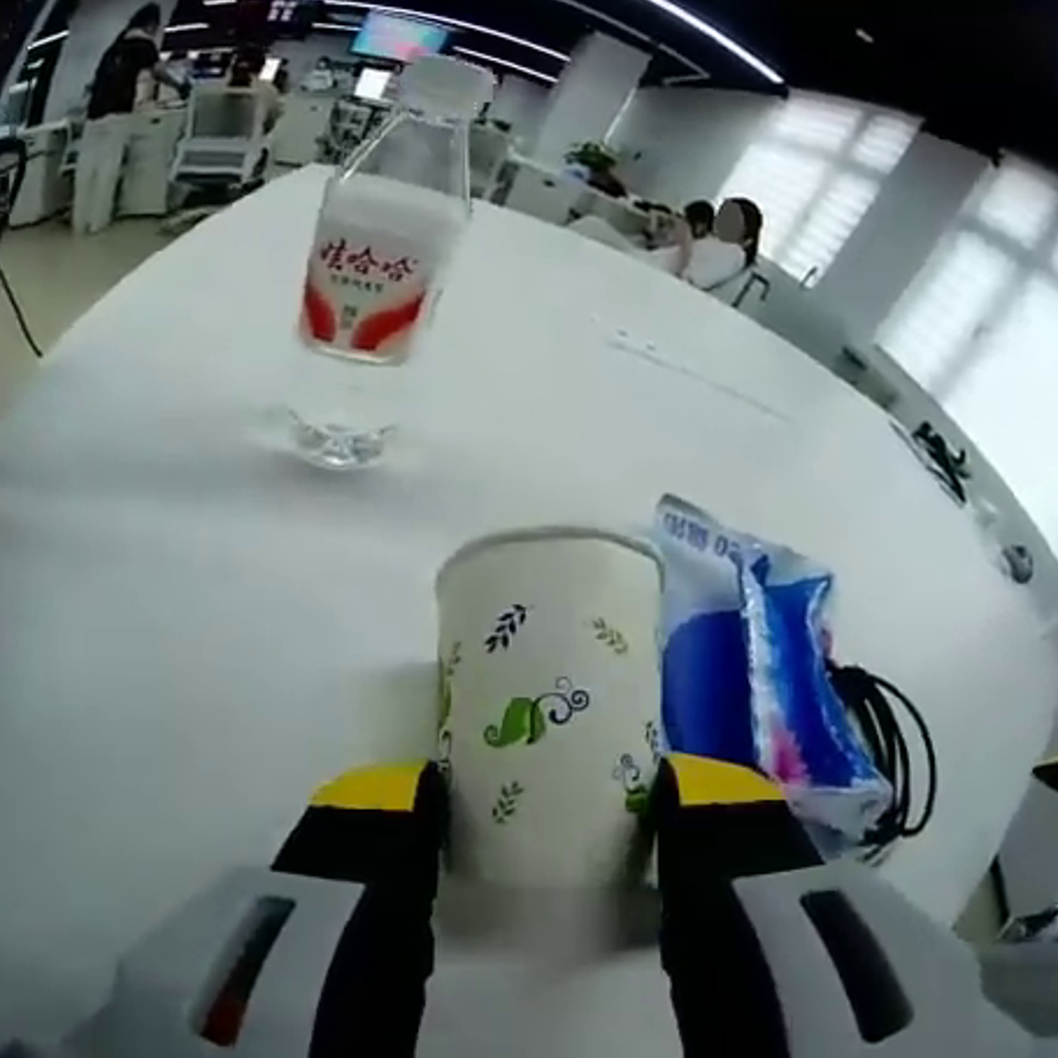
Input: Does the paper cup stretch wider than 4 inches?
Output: no
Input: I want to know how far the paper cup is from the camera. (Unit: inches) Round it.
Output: about 4 inches
